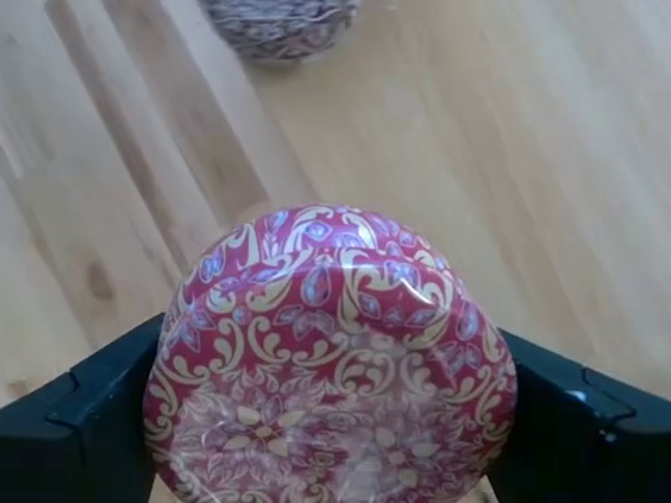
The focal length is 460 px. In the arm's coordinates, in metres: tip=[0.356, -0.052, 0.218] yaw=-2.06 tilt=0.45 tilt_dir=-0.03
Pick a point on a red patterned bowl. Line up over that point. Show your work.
Red patterned bowl: at (330, 355)
Spot straight below the gripper: (320, 329)
Error right in the image: about 0.006 m
Error up in the image: about 0.001 m
Image right, in the arm's axes = (cos(yaw), sin(yaw)) = (cos(-2.06), sin(-2.06)) = (-0.470, -0.883)
Image up, in the arm's axes = (-sin(yaw), cos(yaw)) = (0.883, -0.470)
Move = error right * image right + error up * image up = 0.006 * (-0.470, -0.883) + 0.001 * (0.883, -0.470) = (-0.002, -0.006) m
New position = tip + move = (0.356, -0.052) + (-0.002, -0.006) = (0.354, -0.058) m
Distance to move = sqrt((-0.002)^2 + (-0.006)^2) = 0.006 m
Already lined up (within 0.02 m)? 0.006 < 0.02, so yes
